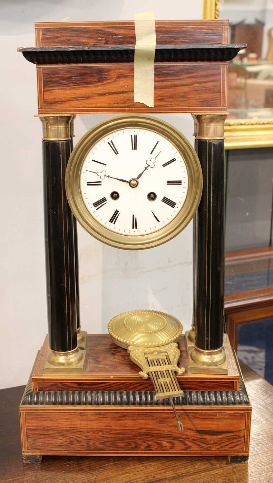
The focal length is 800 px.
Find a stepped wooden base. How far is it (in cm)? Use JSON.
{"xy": [132, 412], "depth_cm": 85.6}
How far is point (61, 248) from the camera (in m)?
0.84
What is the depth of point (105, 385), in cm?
86.2
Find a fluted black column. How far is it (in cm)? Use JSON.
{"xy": [210, 245], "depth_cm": 84.7}
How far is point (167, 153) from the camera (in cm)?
82.8
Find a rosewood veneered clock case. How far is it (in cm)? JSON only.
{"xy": [133, 213], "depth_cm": 84.3}
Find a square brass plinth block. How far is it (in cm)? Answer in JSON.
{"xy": [208, 368], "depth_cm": 86.4}
